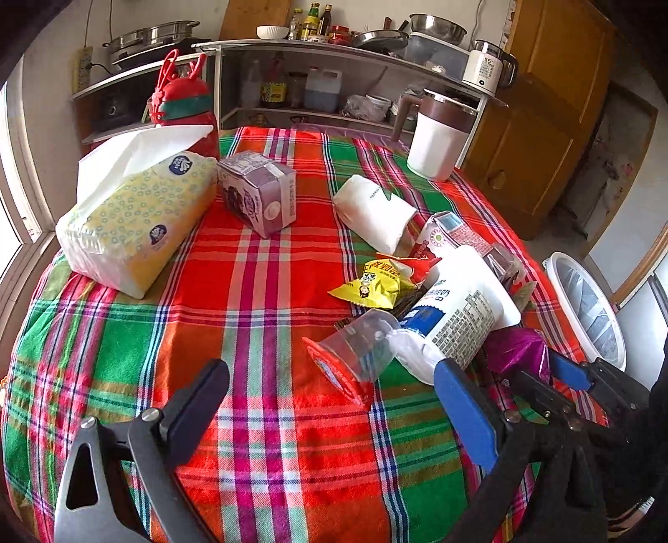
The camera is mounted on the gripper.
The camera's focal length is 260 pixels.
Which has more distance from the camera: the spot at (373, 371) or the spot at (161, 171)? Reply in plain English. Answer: Measured from the camera, the farther of the spot at (161, 171) and the spot at (373, 371) is the spot at (161, 171).
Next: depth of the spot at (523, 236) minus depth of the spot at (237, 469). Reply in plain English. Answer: The spot at (523, 236) is farther from the camera than the spot at (237, 469) by 1.254 meters.
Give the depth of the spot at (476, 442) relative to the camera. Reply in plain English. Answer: Seen from the camera, the spot at (476, 442) lies at a depth of 0.066 meters.
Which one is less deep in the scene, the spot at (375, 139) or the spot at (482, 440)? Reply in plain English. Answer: Between the spot at (375, 139) and the spot at (482, 440), the one that comes first in depth is the spot at (482, 440).
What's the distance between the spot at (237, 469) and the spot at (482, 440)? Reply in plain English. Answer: The direct distance between the spot at (237, 469) and the spot at (482, 440) works out to 0.112 meters.
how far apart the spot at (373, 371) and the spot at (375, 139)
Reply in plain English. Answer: The real-world distance between the spot at (373, 371) and the spot at (375, 139) is approximately 1.151 meters.
